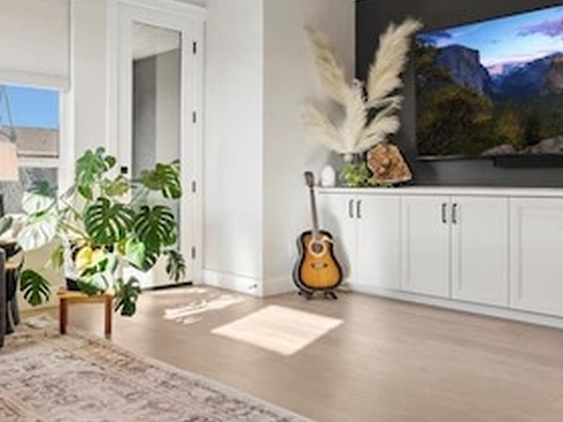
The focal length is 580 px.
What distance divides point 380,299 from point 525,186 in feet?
4.63

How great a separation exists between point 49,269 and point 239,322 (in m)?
1.50

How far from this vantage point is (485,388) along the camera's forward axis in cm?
299

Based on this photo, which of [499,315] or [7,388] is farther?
[499,315]

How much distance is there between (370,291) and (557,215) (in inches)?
62.9

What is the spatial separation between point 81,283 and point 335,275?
2141mm

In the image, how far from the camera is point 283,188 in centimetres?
514

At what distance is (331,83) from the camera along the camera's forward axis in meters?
5.29

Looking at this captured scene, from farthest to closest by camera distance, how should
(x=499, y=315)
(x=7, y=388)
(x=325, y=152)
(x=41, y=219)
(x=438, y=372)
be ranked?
(x=325, y=152)
(x=499, y=315)
(x=41, y=219)
(x=438, y=372)
(x=7, y=388)

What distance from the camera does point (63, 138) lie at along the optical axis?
435 centimetres

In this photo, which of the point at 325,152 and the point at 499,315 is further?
the point at 325,152

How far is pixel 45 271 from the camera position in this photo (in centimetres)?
424

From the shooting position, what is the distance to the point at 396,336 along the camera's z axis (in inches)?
152

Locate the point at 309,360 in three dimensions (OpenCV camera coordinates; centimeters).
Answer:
(12, 80, 328)

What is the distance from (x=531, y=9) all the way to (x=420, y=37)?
87cm

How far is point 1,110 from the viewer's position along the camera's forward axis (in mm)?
4007

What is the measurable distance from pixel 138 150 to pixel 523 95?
3069 mm

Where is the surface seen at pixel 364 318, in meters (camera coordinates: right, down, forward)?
(0.54, 0.74, 4.31)

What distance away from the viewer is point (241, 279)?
5.07 metres

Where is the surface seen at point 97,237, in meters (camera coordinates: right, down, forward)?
(-1.24, 0.17, 3.75)

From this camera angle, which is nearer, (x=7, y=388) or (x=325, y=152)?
(x=7, y=388)

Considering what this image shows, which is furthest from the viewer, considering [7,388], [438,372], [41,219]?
[41,219]

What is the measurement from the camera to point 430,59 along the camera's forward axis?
5.17 meters
